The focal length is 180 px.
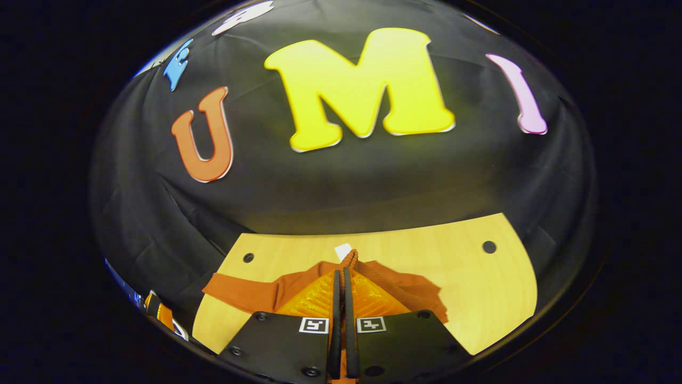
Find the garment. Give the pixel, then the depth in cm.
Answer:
(266,290), 42.6 cm

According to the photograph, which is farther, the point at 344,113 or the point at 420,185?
the point at 420,185

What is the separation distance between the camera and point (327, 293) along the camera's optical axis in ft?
0.31

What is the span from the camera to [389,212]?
49.6 centimetres

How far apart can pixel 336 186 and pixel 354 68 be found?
0.33m

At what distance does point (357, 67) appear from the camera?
261 mm

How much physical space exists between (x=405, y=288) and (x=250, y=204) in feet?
1.79

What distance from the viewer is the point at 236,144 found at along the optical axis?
38.6 centimetres

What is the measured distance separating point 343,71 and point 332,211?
42.6 centimetres

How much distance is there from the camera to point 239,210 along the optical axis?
0.54 meters

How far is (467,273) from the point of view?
0.33 meters

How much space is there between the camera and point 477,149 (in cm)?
32.9

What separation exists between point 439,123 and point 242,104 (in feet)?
1.59

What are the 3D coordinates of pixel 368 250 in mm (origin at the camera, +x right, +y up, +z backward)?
(83, -194, -509)

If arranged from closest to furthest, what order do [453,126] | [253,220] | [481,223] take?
[453,126]
[481,223]
[253,220]

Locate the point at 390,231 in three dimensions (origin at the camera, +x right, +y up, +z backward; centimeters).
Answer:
(16.5, -13.7, -55.6)

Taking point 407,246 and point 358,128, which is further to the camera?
point 407,246

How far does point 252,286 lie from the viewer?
17.61 inches

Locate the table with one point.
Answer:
(480,288)
